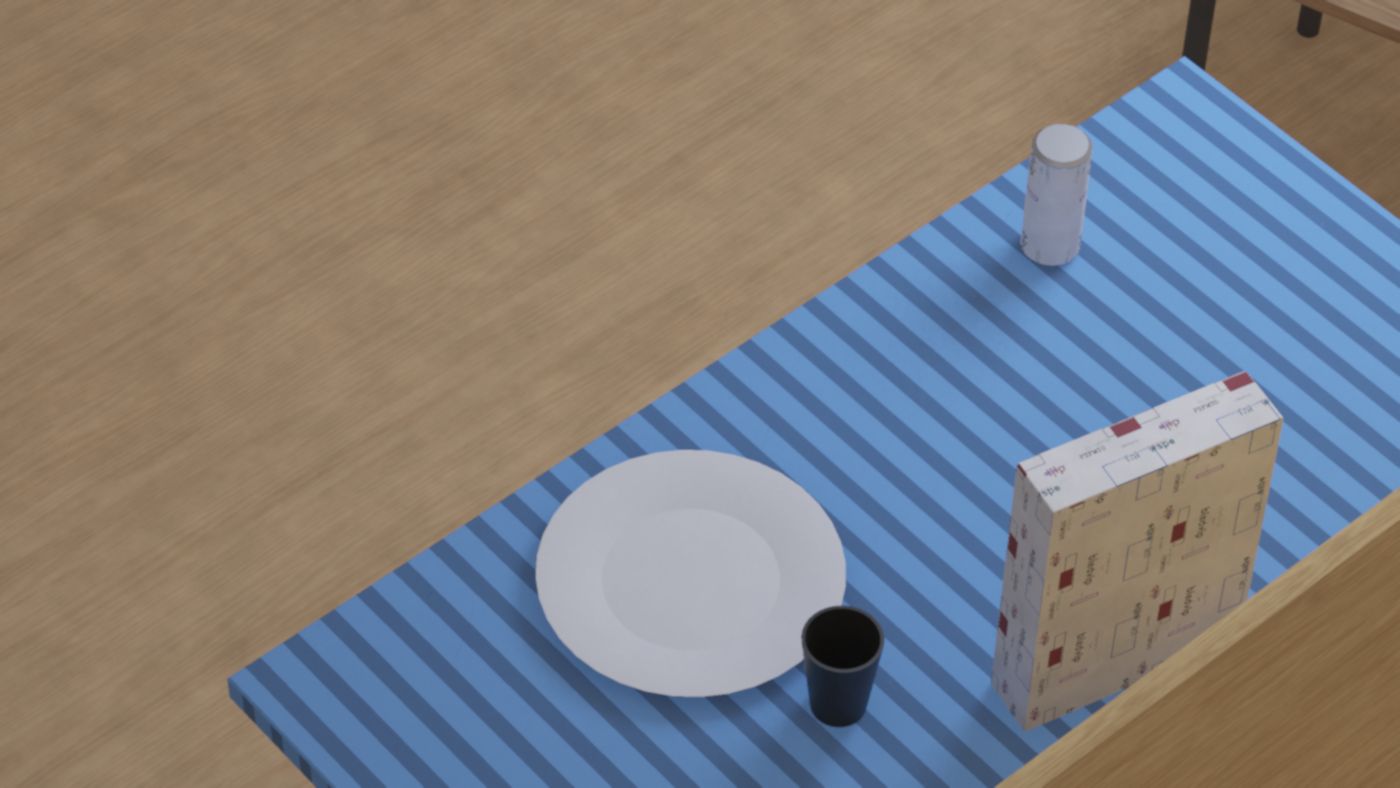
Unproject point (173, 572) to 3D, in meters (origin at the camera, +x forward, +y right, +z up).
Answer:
(4.198, -0.568, -0.192)

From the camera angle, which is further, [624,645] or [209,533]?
[209,533]

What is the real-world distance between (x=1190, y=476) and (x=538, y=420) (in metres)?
1.48

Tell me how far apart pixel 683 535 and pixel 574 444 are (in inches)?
42.22

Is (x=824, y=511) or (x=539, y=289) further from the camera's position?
(x=539, y=289)

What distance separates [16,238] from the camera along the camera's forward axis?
4.51 meters

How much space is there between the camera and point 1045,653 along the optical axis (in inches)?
120.53

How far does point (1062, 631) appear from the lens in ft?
10.01

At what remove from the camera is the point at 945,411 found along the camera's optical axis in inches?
131.95

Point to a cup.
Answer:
(841, 663)

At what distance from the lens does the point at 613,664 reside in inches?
124.32

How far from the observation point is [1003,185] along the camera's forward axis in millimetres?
3523

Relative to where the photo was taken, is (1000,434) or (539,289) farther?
(539,289)

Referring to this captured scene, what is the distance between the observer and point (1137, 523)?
2.99 m

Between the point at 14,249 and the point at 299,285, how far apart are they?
0.34 m

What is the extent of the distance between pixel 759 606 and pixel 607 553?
13.7 centimetres

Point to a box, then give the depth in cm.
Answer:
[1131, 546], 300.7 cm

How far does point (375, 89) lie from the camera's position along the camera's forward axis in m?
4.67

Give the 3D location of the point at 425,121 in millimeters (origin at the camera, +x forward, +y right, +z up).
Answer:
(4635, -327, 324)
